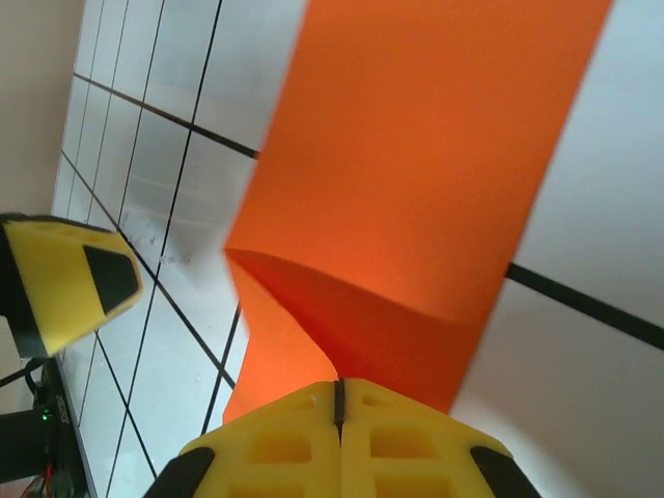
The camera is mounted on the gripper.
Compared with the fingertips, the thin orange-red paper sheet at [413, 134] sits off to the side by 0.022 metres to the right.
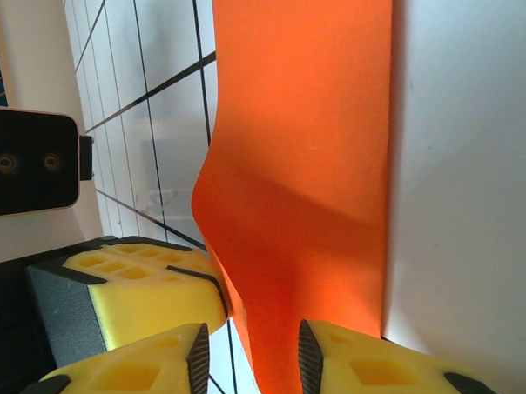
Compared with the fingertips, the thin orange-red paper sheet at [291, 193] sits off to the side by 0.013 metres to the right.
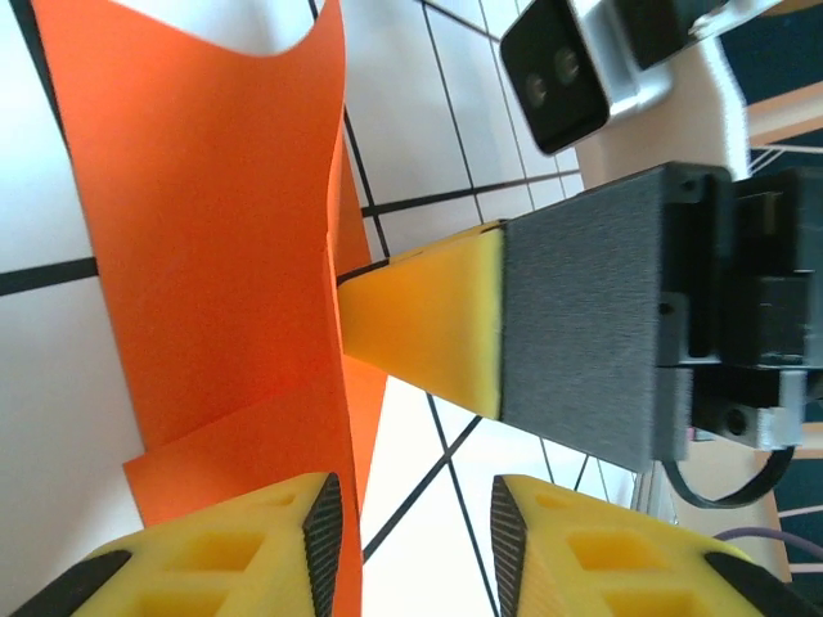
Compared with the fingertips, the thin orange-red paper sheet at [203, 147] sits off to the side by 0.054 metres to the left.
